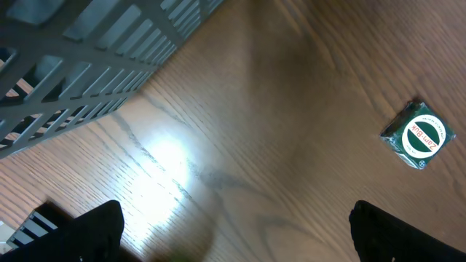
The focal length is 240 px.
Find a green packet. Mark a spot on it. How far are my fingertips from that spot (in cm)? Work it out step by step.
Where the fingertips would meet: pixel (232, 215), depth ~ 9.5 cm
Green packet: pixel (418, 134), depth ~ 30.1 cm
Ahead = object depth - fingertip depth = 30.1 - 9.5 = 20.6 cm
Right of the fingertips ~ 23.7 cm
Down from the fingertips ~ -3.0 cm
Distance = sqrt(ahead**2 + right**2 + down**2) = sqrt(20.6**2 + 23.7**2 + (-3.0)**2) = 31.5 cm
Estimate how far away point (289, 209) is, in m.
0.331
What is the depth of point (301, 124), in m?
0.313
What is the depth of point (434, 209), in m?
0.341
